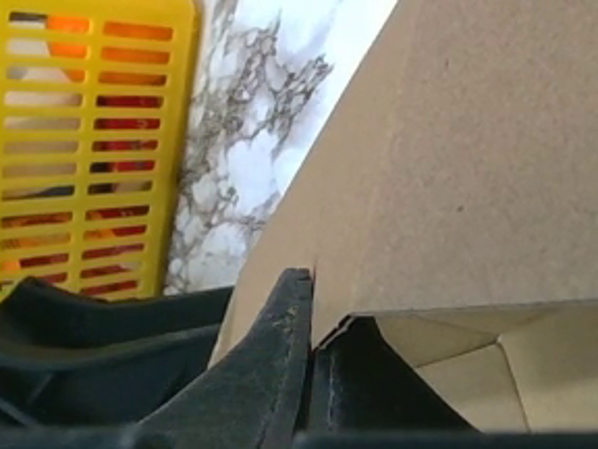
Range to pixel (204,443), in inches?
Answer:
Its depth is about 3.0 inches.
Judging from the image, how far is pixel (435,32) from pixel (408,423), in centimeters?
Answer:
About 5.4 centimeters apart.
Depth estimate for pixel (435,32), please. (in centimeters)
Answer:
Depth: 11.0 centimeters.
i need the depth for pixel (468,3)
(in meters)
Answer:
0.106 meters.
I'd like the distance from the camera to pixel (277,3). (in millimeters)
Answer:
Depth: 400 millimeters.
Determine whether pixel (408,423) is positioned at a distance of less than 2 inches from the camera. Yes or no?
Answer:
no
